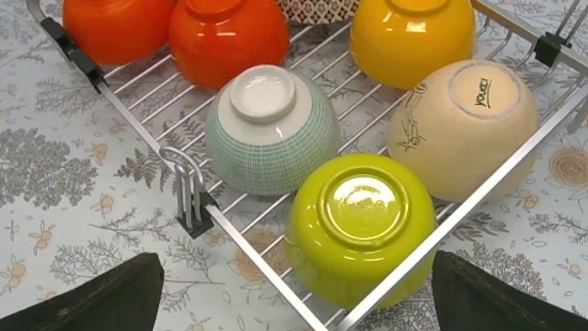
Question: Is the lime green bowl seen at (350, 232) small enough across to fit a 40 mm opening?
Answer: no

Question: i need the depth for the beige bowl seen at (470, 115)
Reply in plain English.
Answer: Approximately 318 mm.

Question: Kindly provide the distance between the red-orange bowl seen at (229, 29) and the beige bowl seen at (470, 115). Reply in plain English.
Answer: ~204 mm

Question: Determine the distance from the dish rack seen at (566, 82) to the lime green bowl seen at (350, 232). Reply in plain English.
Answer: Straight line: 298 mm.

